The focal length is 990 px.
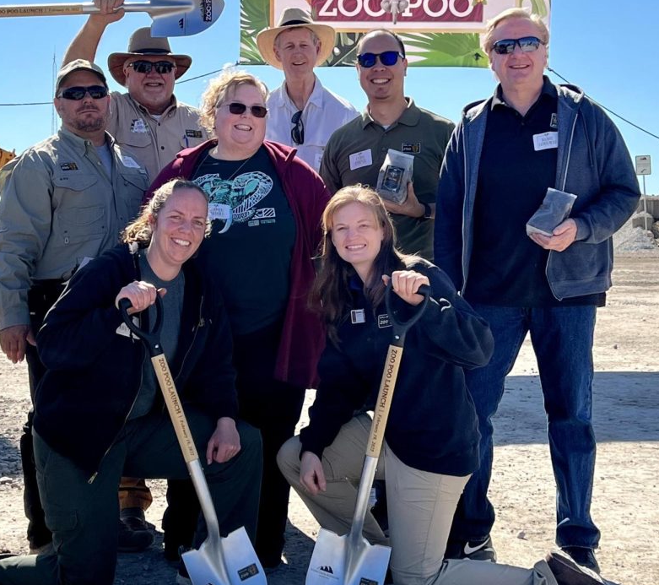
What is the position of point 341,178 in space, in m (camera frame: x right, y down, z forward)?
(0.06, -0.60, 5.28)

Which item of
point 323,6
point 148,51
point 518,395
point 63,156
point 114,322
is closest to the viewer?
point 114,322

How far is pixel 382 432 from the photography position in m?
3.83

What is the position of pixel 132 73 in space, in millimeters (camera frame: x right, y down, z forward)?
(-1084, -1209, 5476)

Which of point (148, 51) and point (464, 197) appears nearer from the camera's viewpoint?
point (464, 197)

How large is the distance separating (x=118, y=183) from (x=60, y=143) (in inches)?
12.9

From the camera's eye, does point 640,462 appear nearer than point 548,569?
No

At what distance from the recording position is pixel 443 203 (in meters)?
4.59

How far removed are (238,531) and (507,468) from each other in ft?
8.78

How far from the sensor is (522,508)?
17.6ft

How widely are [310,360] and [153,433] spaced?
0.80 metres

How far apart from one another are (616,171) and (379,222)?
109 centimetres

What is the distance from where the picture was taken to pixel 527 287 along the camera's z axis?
4.37 metres

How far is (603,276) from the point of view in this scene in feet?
14.3

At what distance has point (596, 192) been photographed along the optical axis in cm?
435

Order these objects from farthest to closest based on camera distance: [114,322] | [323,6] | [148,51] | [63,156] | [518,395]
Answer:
[323,6]
[518,395]
[148,51]
[63,156]
[114,322]

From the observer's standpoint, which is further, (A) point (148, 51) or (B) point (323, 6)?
(B) point (323, 6)

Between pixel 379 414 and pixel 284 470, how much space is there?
2.22ft

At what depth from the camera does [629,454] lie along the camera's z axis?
6.42 metres

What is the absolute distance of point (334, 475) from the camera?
424 centimetres

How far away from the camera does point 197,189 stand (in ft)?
13.5

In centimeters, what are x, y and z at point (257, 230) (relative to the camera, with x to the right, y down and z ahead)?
(-32, -28, 444)

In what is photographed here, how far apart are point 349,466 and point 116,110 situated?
7.91ft
